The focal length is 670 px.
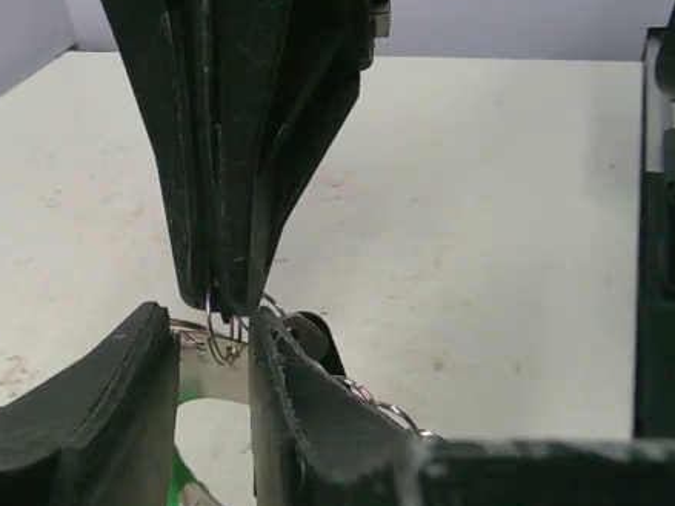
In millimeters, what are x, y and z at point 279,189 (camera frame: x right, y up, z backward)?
(-15, 16, -170)

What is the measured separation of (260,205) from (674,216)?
15.66 inches

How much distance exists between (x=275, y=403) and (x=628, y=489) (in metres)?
0.06

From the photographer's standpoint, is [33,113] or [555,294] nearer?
[555,294]

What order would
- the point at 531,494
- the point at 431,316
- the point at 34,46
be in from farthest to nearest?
the point at 34,46
the point at 431,316
the point at 531,494

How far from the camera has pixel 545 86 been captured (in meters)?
0.66

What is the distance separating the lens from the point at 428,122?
0.63 m

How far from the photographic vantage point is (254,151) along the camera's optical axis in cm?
15.1

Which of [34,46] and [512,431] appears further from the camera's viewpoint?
[34,46]

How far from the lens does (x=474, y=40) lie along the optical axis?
76.9 cm

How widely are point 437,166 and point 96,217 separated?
0.29m

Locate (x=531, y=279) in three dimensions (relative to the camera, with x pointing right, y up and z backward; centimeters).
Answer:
(12.2, -1.7, -45.1)

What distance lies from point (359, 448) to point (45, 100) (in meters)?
0.79

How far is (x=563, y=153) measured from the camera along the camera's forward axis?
0.57m

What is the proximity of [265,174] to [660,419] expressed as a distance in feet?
0.95

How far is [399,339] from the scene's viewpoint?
16.36 inches

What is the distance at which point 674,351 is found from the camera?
39.5cm

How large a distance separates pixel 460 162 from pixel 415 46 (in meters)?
0.28

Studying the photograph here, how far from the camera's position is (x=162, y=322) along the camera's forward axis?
0.424ft

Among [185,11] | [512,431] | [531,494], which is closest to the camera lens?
[531,494]

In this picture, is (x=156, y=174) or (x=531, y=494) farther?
(x=156, y=174)

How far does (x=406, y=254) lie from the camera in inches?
18.86

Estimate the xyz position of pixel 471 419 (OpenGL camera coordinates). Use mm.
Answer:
(69, -88, -368)
